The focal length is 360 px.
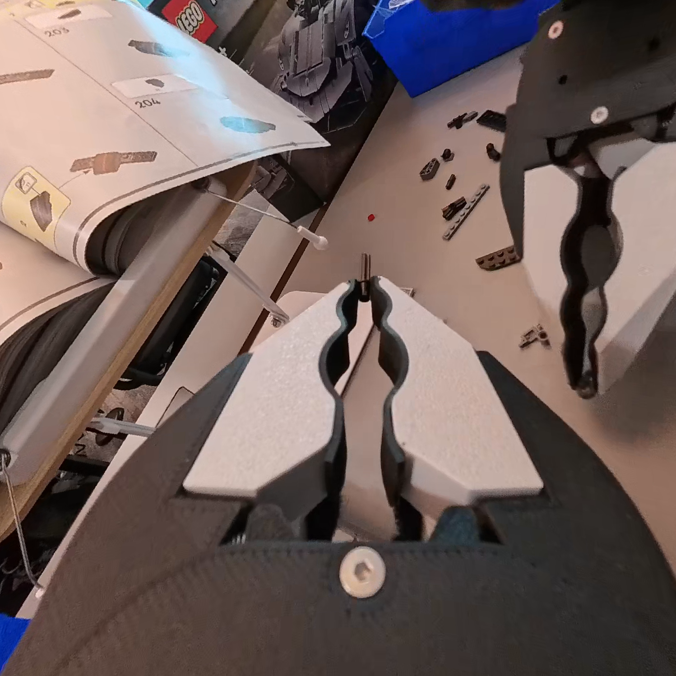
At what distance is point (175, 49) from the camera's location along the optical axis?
0.933ft

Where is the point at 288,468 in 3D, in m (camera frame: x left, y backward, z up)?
(0.008, -0.069, -0.024)

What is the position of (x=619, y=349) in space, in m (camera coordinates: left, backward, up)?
(-0.116, -0.139, -0.004)

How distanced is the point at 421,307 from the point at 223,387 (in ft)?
0.200

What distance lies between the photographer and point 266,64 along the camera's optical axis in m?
0.413

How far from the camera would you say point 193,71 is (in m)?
0.278

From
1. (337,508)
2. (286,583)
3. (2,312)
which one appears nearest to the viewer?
(286,583)

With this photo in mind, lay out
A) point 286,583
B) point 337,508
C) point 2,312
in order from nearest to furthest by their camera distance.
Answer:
point 286,583 → point 2,312 → point 337,508

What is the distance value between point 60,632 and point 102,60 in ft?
1.066

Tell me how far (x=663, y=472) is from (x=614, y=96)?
16.7 centimetres

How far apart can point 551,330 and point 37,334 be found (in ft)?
0.860

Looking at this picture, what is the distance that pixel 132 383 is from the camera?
1240 mm

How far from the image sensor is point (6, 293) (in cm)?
19.9

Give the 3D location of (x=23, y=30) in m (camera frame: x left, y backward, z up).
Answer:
(0.208, -0.252, 0.207)

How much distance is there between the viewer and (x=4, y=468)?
0.671ft

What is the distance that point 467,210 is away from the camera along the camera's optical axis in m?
0.319

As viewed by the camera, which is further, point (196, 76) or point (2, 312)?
point (196, 76)

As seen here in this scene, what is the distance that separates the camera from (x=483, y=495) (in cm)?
6.2

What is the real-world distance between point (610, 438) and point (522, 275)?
125mm

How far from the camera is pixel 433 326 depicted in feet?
0.336

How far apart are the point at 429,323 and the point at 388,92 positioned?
57.7 centimetres

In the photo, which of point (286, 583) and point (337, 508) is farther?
point (337, 508)
